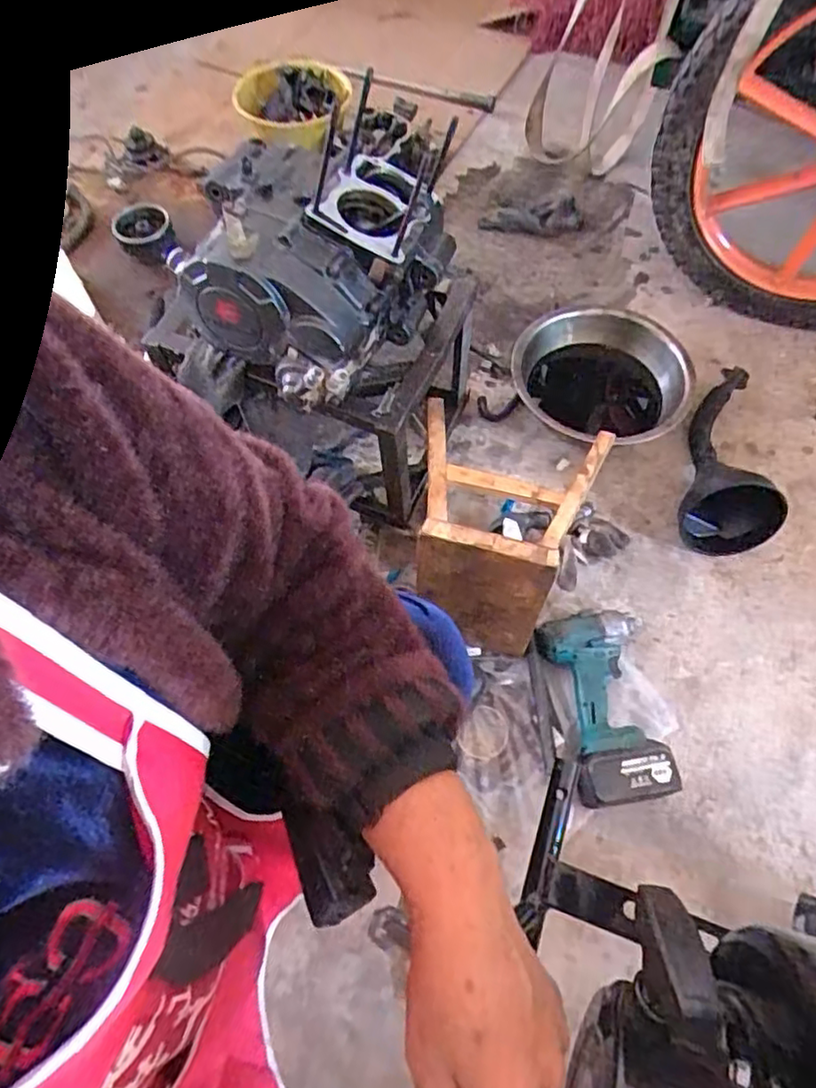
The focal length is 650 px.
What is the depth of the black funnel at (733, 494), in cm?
101.1
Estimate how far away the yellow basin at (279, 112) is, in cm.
134.5
